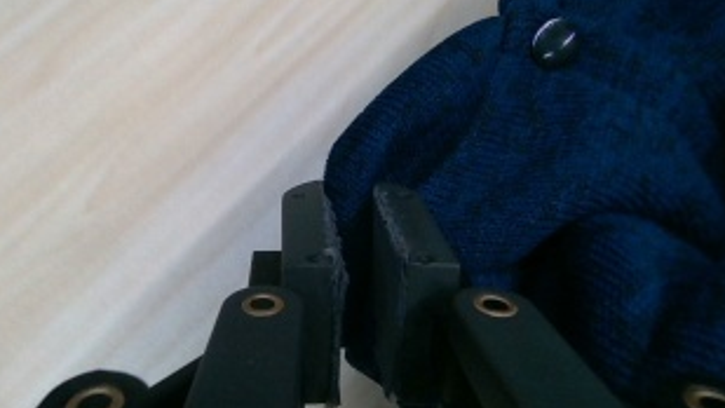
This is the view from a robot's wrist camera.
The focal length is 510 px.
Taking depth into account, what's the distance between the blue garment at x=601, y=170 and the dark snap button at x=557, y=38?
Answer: ~3.8 cm
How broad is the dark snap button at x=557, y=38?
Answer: Around 1.1 cm, I'd say.
